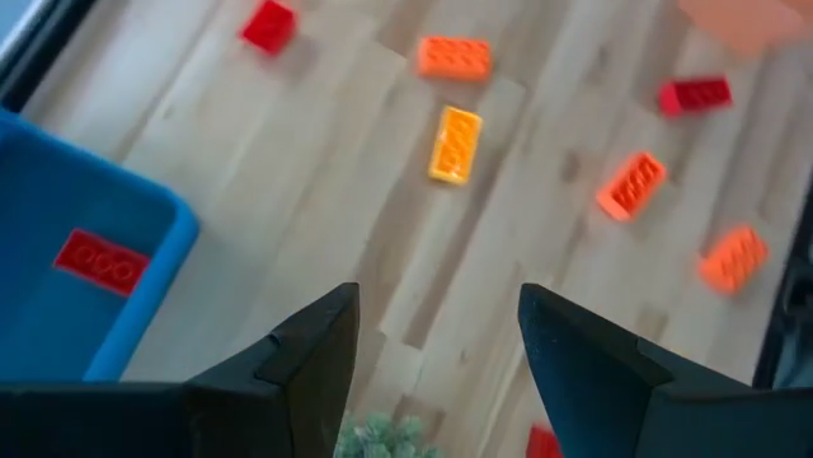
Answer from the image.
> From the wrist camera's point of view, how high or low is the blue tray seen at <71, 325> relative to the gripper's aim? In inches, please. No need to be exact. Don't use digits.
Down five inches
> Fingertips to the long orange block seen at <623, 197>, what's the distance? In inches, please. No need to be exact. Don't use digits.
Fourteen inches
> how far ahead along the gripper direction is the small red block seen at <108, 265>
In inches, please. No need to be exact. Don't use digits.
Eight inches
> How far ahead of the fingertips, in the direction they point, is the blue tray? In inches, please. No need to be exact. Don't use digits.
Eight inches
> For alignment with the blue tray, would you move the gripper left or right?
Left
